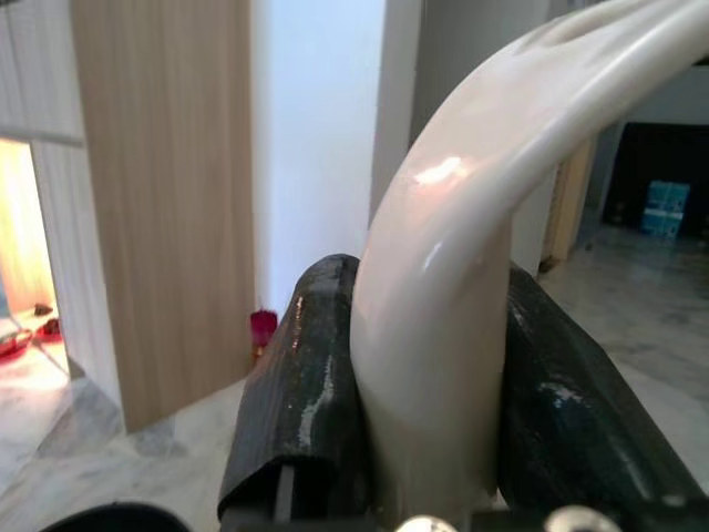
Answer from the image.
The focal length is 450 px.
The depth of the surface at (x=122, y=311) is 1.076 m.
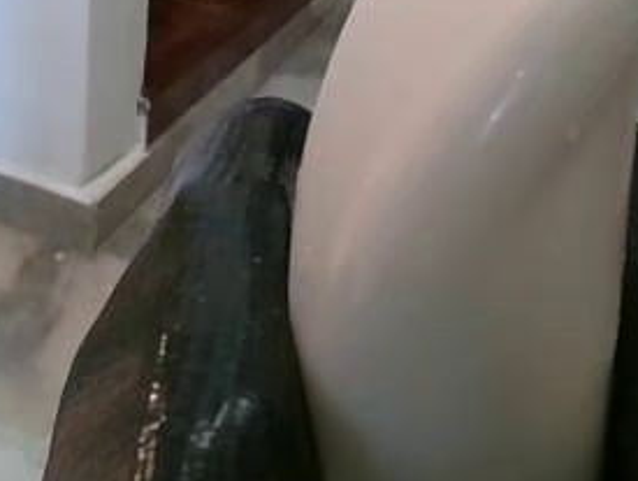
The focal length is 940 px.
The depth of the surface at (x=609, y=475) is 0.065 m.
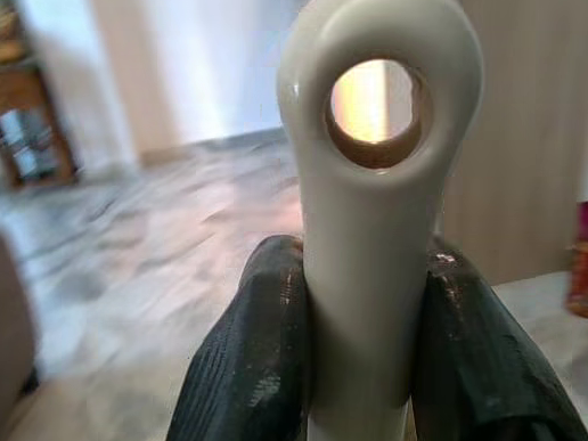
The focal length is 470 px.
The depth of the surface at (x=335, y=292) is 0.069 m.
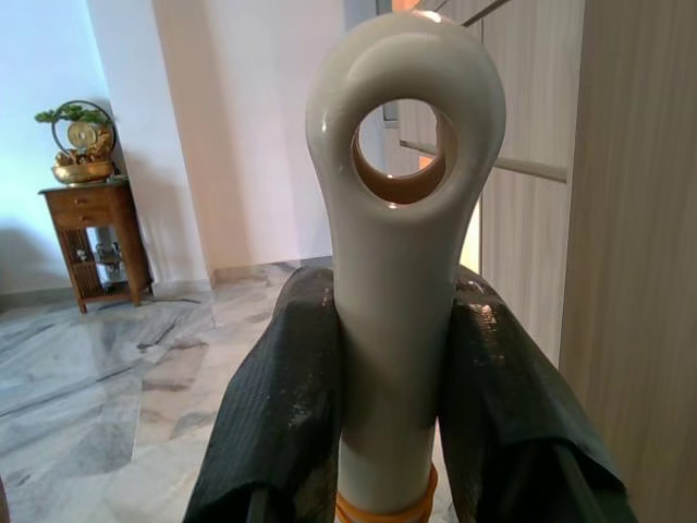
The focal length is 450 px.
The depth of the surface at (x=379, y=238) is 0.063 m.
